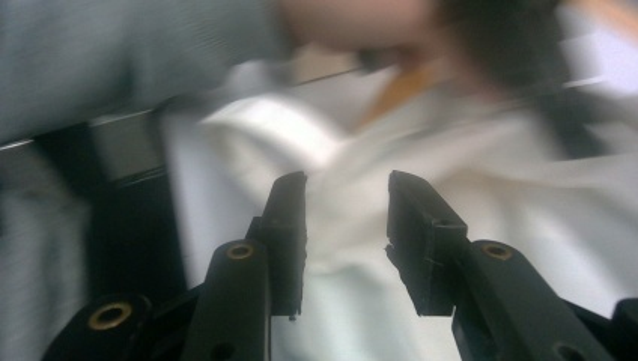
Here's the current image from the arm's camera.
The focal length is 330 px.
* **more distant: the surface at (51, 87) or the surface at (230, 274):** The surface at (51, 87)
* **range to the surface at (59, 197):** 10.0 in
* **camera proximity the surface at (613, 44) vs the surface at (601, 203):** The surface at (601, 203)
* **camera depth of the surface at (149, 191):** 10.2 in
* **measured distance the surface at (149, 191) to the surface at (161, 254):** 2.2 in
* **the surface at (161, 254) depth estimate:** 9.2 in
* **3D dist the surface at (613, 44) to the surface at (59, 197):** 22.1 in
